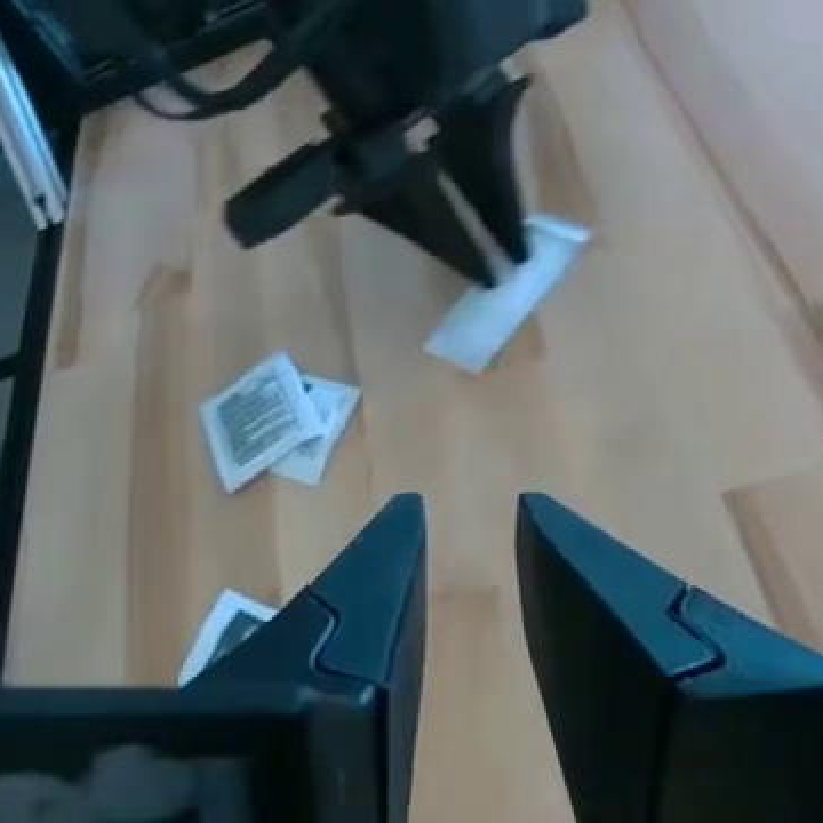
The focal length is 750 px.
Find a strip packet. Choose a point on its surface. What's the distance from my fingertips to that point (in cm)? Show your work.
Where the fingertips would meet: at (486, 532), depth ≈ 10.9 cm
Strip packet: at (515, 289), depth ≈ 34.6 cm
Forward = object depth − fingertip depth = 34.6 − 10.9 = 23.7 cm
Right of the fingertips ≈ 3.6 cm
Down from the fingertips ≈ -7.2 cm
Distance = √(forward² + right² + down²) = √(23.7² + 3.6² + (-7.2)²) = 25.0 cm
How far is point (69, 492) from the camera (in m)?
0.373
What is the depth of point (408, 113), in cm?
29.1
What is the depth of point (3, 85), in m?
0.478
